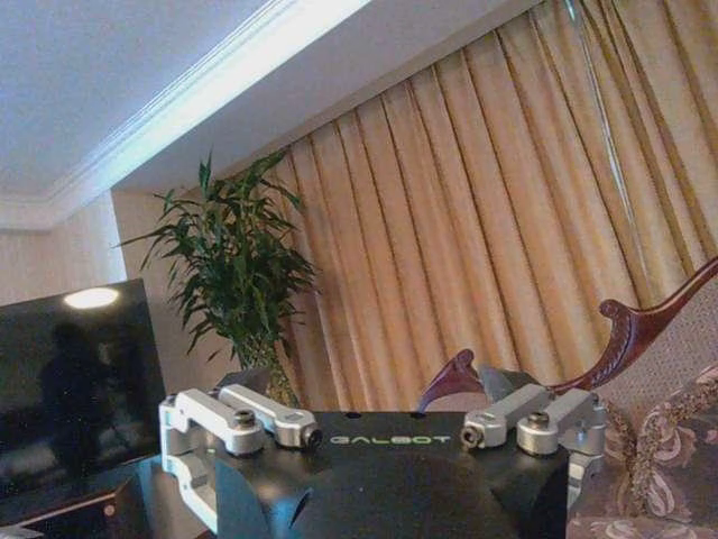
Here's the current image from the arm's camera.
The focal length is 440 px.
How do point [95, 496] and point [659, 378] compare, which is closer to the camera? Reply in plain English.
That would be point [659, 378].

How do point [47, 189] and point [272, 112] compare, which is closer to the camera? Reply in plain English.
That would be point [272, 112].

How do point [281, 294] and point [577, 182] compare, which is closer to the camera? Reply in plain English.
That would be point [577, 182].

quick q: point [572, 65] under 0.9m from the cam? Yes or no?
no

Determine the distance from point [281, 294] to point [272, 112]. Roughly is fine. Reply in plain English.
0.9m

